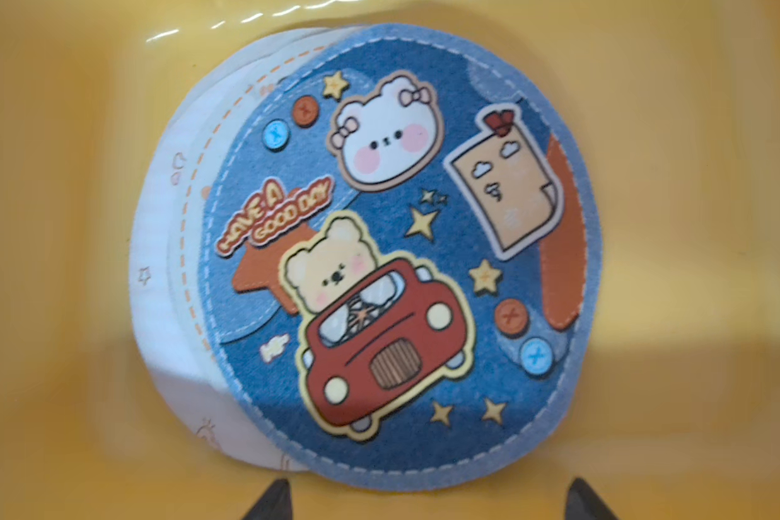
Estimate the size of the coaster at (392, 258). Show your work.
Actual span: about 18.2 cm
Edges: (285, 80), (518, 458)
Apparent span = sqrt((518 - 285)^2 + (458 - 80)^2) = 444 px
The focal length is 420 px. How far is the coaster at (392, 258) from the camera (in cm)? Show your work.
Depth = focal length * actual span / apparent span = 420 * 18.2 / 444 = 17.2 cm
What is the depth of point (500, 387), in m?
0.165
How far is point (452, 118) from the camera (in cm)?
18.2
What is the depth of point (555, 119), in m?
0.185
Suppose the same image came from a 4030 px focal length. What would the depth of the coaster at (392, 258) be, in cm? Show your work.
Depth = focal length * actual span / apparent span = 4030 * 18.2 / 444 = 165.2 cm
